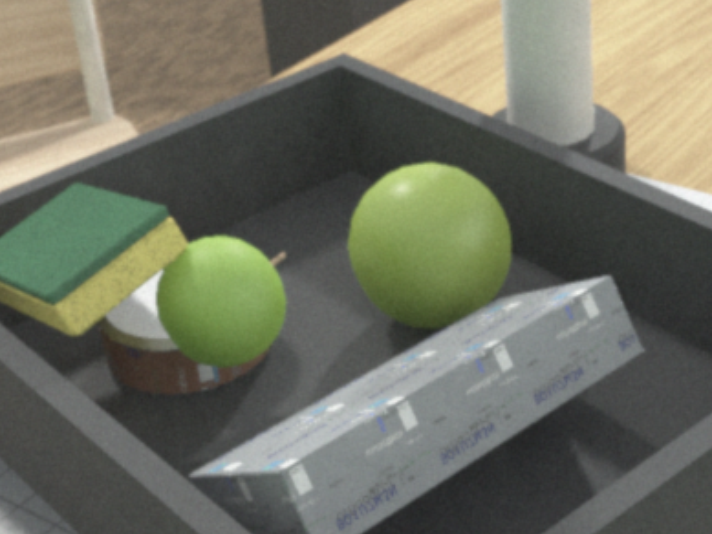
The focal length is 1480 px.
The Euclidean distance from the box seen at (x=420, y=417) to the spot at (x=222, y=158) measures 12 inches.
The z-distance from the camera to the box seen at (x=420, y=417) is 23 inches.
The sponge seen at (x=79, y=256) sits 26 inches from the camera.
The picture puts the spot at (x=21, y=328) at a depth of 32 inches.
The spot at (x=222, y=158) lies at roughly 34 inches from the camera.
